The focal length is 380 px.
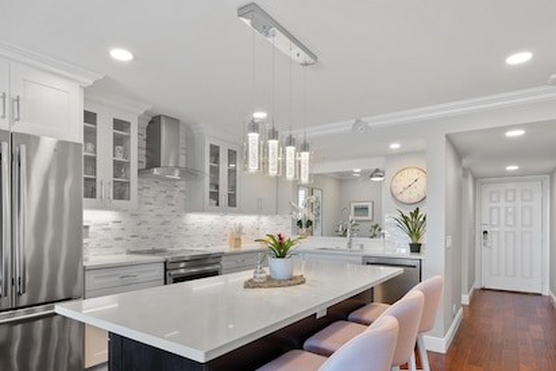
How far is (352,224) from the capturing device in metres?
5.29

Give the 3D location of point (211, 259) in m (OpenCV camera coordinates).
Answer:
(-0.73, 0.81, 4.02)

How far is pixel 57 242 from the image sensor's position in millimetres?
2585

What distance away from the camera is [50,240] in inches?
100

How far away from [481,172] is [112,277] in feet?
20.0

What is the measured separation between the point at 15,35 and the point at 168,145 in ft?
6.16

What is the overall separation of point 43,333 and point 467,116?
13.2 ft

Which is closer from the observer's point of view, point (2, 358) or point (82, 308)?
point (82, 308)

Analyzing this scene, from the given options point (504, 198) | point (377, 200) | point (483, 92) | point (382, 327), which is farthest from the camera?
point (504, 198)

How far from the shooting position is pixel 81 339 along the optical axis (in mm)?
2699

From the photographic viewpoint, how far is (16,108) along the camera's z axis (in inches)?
97.6

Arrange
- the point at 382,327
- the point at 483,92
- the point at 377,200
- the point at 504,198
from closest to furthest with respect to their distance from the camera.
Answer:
the point at 382,327, the point at 483,92, the point at 377,200, the point at 504,198

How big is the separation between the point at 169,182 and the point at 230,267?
124 cm

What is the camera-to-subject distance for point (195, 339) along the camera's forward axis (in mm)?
1239

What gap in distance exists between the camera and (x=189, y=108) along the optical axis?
3943mm

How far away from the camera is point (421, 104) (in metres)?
3.85

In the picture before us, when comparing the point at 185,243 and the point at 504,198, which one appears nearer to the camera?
the point at 185,243

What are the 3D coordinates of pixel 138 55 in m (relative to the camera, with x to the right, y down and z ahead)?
(-0.98, -0.90, 2.70)

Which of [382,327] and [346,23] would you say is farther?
[346,23]

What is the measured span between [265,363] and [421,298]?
0.84 m

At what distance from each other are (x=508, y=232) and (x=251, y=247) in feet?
16.3

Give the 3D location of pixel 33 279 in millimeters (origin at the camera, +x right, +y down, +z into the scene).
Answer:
(-1659, 641, 2442)

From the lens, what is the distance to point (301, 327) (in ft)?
6.92
